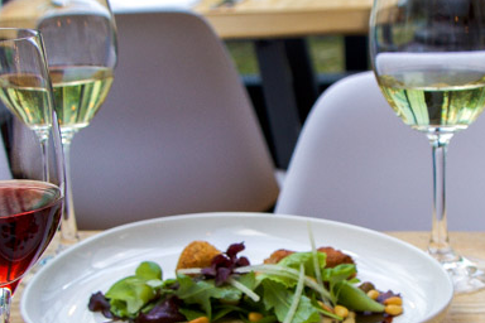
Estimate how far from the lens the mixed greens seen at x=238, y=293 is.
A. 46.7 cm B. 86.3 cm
B. 86.3 cm
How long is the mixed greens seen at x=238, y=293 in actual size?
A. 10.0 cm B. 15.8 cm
B. 15.8 cm
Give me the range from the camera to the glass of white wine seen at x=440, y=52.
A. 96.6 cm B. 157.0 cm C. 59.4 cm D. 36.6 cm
A. 96.6 cm
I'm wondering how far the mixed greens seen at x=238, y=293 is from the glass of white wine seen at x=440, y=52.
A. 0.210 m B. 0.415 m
A. 0.210 m
